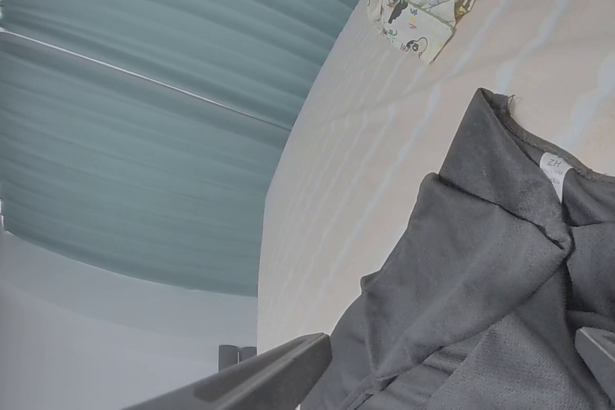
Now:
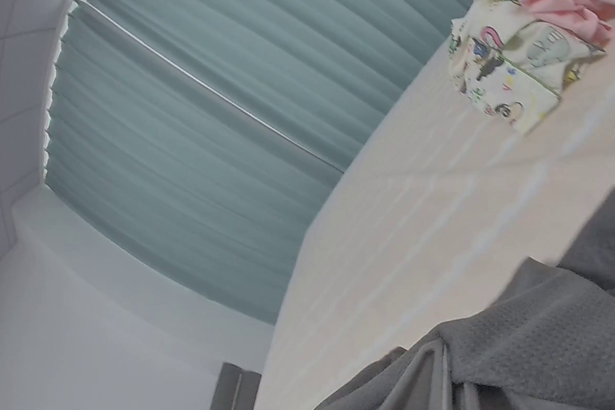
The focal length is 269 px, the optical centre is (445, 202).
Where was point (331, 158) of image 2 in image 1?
[277, 119]
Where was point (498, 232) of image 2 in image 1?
[411, 142]
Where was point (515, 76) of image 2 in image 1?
[417, 15]
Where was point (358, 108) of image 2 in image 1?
[296, 64]
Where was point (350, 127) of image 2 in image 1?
[290, 85]
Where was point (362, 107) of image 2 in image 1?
[299, 62]
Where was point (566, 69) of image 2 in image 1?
[457, 4]
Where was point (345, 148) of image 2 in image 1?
[289, 106]
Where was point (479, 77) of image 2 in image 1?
[390, 19]
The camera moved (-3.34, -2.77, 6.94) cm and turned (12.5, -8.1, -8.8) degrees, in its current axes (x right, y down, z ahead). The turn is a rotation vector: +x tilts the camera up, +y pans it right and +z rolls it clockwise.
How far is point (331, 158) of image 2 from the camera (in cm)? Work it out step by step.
In image 1: (277, 119)
Lens distortion: too large to triangulate
Depth ≈ 153.2 cm
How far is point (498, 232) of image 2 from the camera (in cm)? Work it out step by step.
In image 1: (411, 142)
Lens distortion: small
With the camera's turn undone = (411, 142) rotated by (-12.5, 8.1, 8.8) degrees = (454, 200)
Shift in x = 454 - 498 = -44 px
Pixels from centre = 454 - 445 = 9 px
Depth = (focal length × move right - pixels from centre × move ahead) / shift = (269 × (-3.34) - 9 × 6.94) / (-44) = (-898.46 - 62.46) / (-44) = -960.92 / (-44) = 21.8 cm
